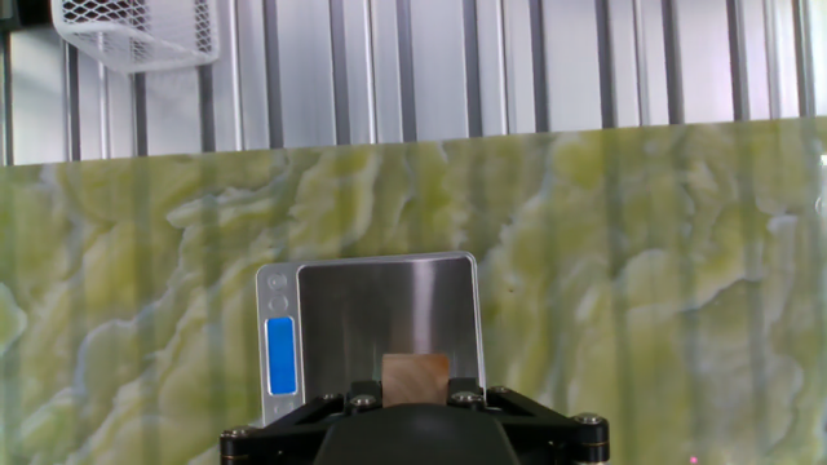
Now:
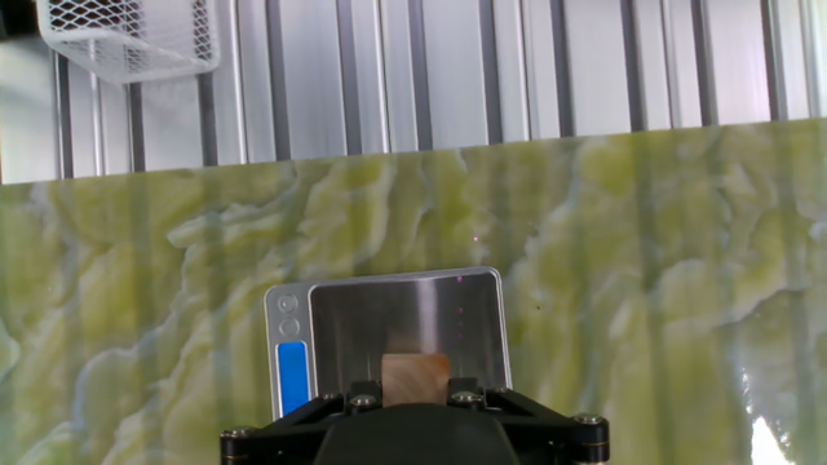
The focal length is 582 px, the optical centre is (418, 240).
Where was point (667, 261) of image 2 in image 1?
[632, 250]
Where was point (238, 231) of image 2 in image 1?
[233, 214]
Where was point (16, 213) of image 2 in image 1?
[26, 192]
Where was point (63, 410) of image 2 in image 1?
[66, 376]
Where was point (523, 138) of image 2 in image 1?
[502, 133]
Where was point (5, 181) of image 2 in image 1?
[17, 162]
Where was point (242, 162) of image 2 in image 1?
[238, 149]
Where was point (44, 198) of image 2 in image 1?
[53, 179]
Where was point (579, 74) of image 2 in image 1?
[555, 74]
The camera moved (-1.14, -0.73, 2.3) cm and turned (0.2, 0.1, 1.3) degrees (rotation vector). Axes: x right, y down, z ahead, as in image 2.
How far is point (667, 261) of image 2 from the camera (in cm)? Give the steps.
In image 1: (632, 250)
Lens distortion: small
Corrected for the turn = (632, 250) rotated by (-0.2, -0.1, -1.3) degrees = (631, 247)
Disparity in x = 631 - 667 = -36 px
Pixels from centre = 631 - 418 = 213 px
Depth = (focal length × move right - pixels from centre × move ahead) / disparity = (582 × (-1.14) - 213 × 2.3) / (-36) = (-663.48 - 489.9) / (-36) = -1153.38 / (-36) = 32.0 cm
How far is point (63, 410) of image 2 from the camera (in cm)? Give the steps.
In image 1: (66, 376)
Lens distortion: small
Corrected for the turn = (66, 376) rotated by (-0.2, -0.1, -1.3) degrees = (68, 386)
Disparity in y = 386 - 410 = -24 px
Pixels from centre = 386 - 240 = 146 px
Depth = (focal length × move down - pixels from centre × move ahead) / disparity = (582 × (-0.73) - 146 × 2.3) / (-24) = (-424.86 - 335.8) / (-24) = -760.66 / (-24) = 31.7 cm
